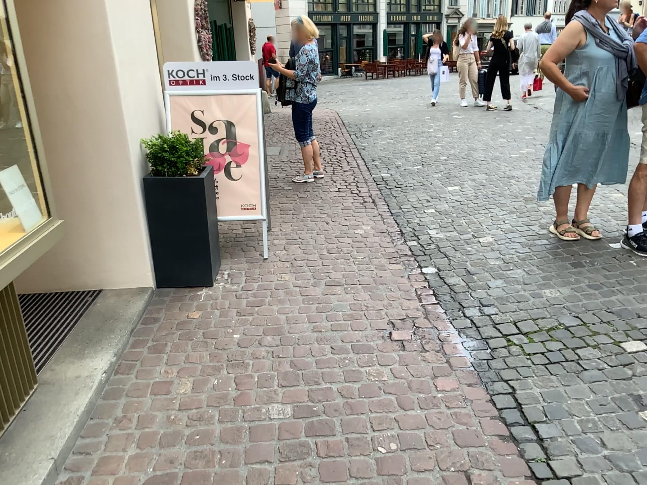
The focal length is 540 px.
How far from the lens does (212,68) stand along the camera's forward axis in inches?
148

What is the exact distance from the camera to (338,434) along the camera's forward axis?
2078 millimetres

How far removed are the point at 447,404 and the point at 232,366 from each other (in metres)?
0.99

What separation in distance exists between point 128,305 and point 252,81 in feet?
5.70

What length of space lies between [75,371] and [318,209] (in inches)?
112

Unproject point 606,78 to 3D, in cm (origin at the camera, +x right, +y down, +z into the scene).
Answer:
(178, -101, 332)

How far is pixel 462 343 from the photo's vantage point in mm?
2686

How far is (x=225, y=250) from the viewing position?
4.02 metres

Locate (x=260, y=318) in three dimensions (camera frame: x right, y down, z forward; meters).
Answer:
(-0.32, 0.42, 2.98)

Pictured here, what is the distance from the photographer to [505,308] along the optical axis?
2.98 metres

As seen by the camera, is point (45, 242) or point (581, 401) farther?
point (581, 401)

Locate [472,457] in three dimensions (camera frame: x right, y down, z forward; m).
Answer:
(0.56, 0.78, 1.95)

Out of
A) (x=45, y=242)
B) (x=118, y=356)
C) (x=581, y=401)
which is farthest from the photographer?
(x=118, y=356)

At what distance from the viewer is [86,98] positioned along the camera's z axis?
2912mm

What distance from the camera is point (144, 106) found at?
3.31 meters

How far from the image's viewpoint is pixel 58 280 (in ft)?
10.6

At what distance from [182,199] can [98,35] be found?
970 millimetres

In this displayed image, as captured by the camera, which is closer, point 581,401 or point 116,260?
point 581,401

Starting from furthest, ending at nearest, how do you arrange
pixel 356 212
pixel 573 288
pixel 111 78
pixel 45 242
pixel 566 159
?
pixel 356 212 > pixel 566 159 > pixel 573 288 > pixel 111 78 > pixel 45 242

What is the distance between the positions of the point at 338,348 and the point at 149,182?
4.96ft

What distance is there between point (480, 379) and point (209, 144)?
2.38 metres

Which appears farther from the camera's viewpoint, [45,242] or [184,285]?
[184,285]

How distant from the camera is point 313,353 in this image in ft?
8.63
